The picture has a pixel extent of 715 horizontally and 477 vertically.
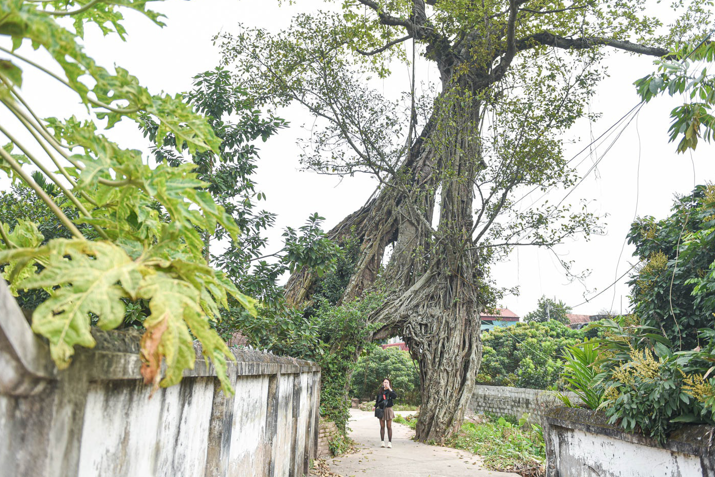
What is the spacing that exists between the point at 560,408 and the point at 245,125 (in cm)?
467

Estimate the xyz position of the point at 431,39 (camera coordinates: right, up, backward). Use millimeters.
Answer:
(1805, 4860, -13214)

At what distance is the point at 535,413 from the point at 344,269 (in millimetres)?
6091

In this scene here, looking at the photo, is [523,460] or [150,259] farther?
[523,460]

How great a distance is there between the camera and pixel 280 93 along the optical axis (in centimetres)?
1215

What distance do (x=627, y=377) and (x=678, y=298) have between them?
1.81m

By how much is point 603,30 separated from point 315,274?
353 inches

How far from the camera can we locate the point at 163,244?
135 centimetres

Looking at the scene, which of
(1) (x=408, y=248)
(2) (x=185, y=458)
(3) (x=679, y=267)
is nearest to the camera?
(2) (x=185, y=458)

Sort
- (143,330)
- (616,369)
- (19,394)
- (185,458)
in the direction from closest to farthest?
(19,394), (143,330), (185,458), (616,369)

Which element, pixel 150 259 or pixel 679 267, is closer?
pixel 150 259

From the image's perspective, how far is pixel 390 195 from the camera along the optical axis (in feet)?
50.4

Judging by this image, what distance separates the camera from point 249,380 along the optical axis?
3736mm

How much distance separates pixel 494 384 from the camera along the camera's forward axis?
19.2 metres

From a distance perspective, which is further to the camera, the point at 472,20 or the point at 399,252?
the point at 399,252

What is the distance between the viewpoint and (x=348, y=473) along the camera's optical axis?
8.53 metres

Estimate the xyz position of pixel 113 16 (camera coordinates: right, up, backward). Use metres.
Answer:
(-0.72, 0.66, -1.60)

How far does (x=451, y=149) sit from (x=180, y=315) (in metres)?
11.3

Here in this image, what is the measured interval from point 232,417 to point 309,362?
14.6 feet

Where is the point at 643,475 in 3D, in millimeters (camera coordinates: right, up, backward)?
(2017, -1669, -3854)

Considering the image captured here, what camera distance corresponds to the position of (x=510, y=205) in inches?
447

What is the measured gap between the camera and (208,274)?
4.27 feet

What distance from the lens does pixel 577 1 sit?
10.8m
